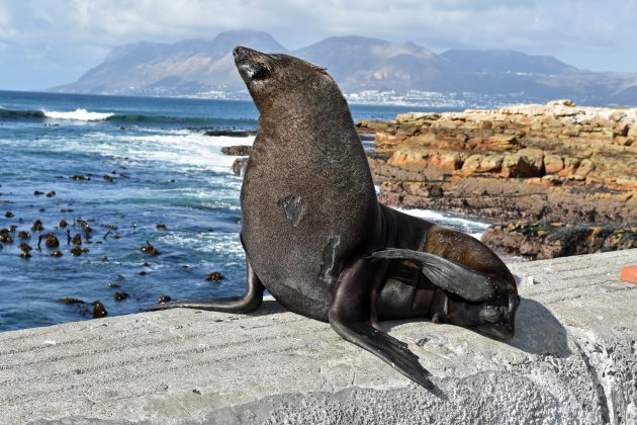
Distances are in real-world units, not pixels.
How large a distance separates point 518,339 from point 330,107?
1.55 m

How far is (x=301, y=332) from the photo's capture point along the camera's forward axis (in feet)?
12.3

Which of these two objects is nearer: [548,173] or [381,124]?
[548,173]

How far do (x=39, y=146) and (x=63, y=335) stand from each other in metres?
33.0

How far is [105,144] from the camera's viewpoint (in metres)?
37.5

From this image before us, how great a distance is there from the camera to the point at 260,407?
287cm

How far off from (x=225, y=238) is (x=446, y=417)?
11092mm

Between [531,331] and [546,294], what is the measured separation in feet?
2.79

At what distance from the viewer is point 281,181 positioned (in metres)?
3.80

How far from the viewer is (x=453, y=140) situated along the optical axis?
1158 inches

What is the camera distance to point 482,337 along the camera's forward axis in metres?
3.81

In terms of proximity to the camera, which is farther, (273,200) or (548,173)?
(548,173)

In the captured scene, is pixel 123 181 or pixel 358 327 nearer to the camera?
pixel 358 327

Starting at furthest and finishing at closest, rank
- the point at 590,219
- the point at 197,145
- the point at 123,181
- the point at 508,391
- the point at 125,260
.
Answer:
the point at 197,145 → the point at 123,181 → the point at 590,219 → the point at 125,260 → the point at 508,391

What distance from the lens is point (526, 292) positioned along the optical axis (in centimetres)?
476

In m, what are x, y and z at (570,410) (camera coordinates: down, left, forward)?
(0.98, -1.26, 3.68)

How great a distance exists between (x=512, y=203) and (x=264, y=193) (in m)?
15.9

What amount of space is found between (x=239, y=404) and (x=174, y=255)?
9.71 m

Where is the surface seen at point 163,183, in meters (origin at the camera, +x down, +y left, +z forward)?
(-0.88, 4.72, 22.53)

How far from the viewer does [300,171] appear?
3.78 m

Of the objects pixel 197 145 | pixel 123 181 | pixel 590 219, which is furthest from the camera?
pixel 197 145

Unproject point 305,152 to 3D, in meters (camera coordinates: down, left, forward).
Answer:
(-0.31, 0.06, 3.79)

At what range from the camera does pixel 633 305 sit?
178 inches
